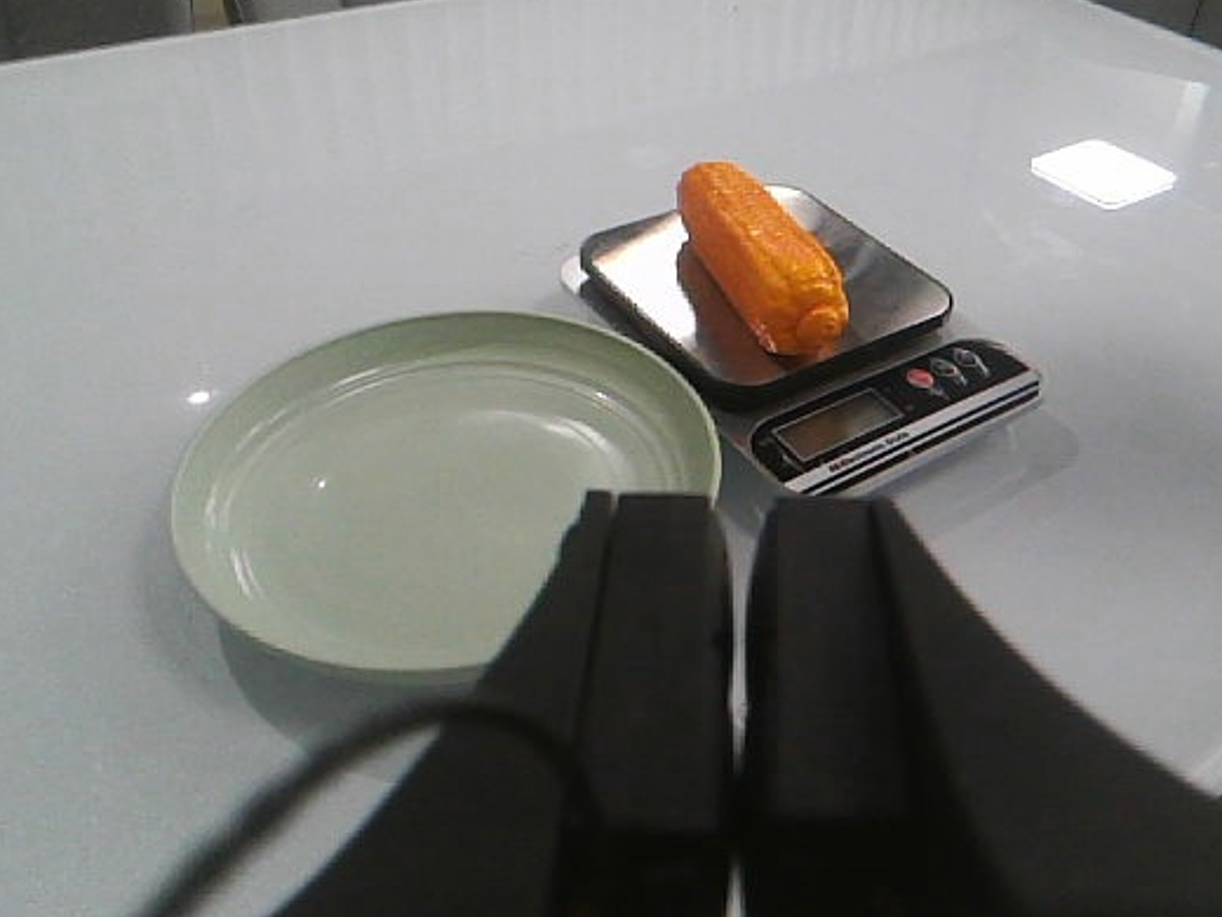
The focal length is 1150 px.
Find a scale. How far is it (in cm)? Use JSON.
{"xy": [837, 419], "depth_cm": 47.8}
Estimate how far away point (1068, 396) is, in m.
0.543
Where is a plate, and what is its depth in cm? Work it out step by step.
Position in the image: (377, 506)
Endpoints: (233, 624), (621, 337)
Span in the image = sqrt((621 - 233)**2 + (624 - 337)**2) = 483 px
True span ~ 19.2 cm
Distance from the camera = focal length * true span / span in the image = 1150 * 19.2 / 483 = 45.7 cm
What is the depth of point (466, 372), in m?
0.510
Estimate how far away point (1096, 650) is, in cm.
41.9
